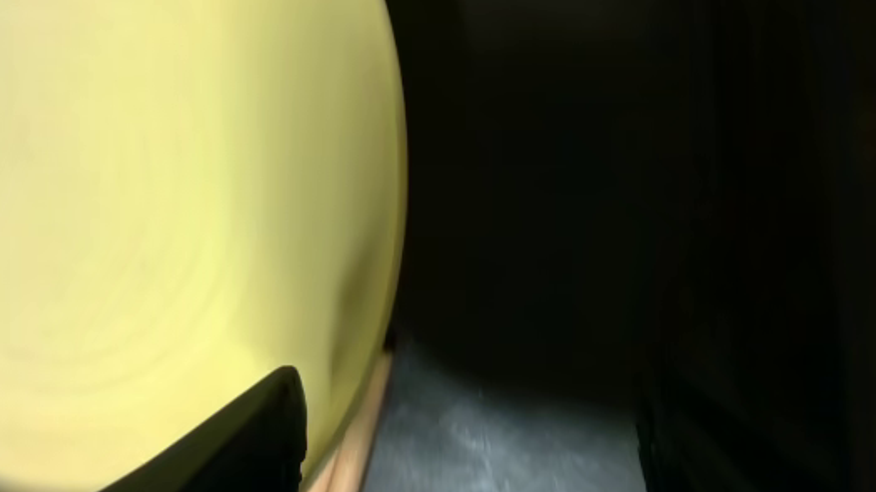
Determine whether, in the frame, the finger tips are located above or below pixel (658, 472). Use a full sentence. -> The finger tips appear above pixel (658, 472) in the frame.
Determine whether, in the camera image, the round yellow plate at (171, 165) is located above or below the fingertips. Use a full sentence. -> In the camera image, the round yellow plate at (171, 165) is above the fingertips.
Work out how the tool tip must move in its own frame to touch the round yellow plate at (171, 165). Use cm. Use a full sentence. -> Move the gripper 6.1 cm left, 3.3 cm up and 3.5 cm forward.
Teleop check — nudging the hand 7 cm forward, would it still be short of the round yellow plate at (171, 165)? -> no
